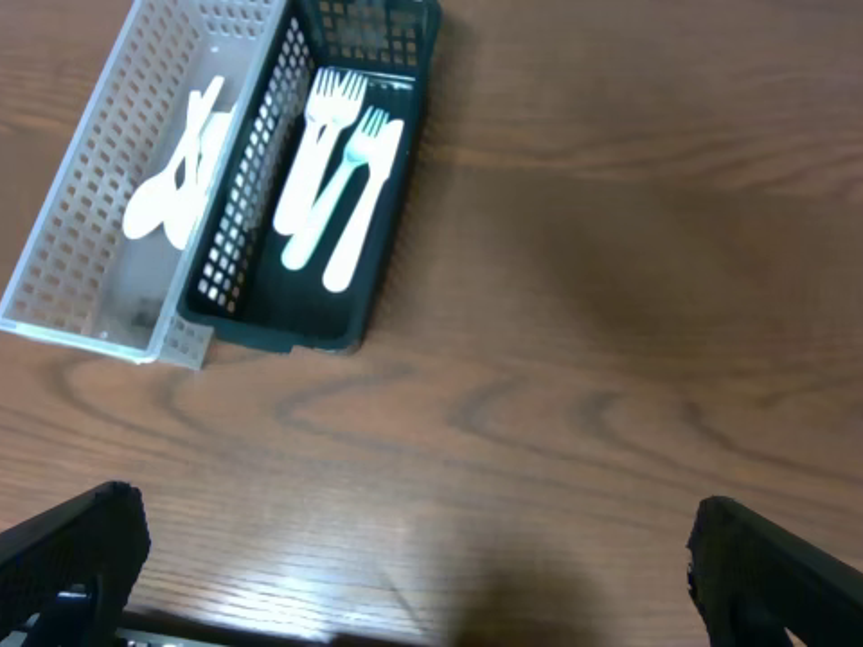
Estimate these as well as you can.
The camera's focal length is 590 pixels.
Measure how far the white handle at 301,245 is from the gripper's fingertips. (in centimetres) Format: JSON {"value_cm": 41.3}
